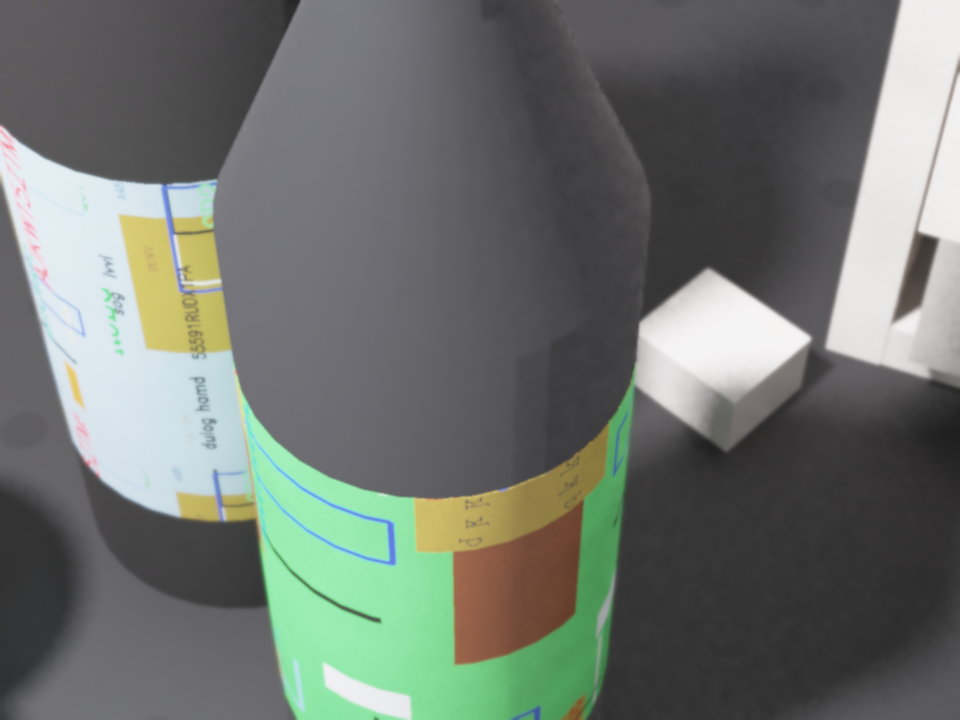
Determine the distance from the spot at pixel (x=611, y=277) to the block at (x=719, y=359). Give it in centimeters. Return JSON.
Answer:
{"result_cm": 21.2}
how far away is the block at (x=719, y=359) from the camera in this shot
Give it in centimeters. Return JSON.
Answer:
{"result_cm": 51.9}
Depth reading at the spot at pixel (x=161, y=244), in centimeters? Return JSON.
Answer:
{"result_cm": 38.6}
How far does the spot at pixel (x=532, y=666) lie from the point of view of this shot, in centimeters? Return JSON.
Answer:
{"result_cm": 38.4}
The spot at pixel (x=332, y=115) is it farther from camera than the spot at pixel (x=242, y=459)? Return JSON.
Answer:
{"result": false}
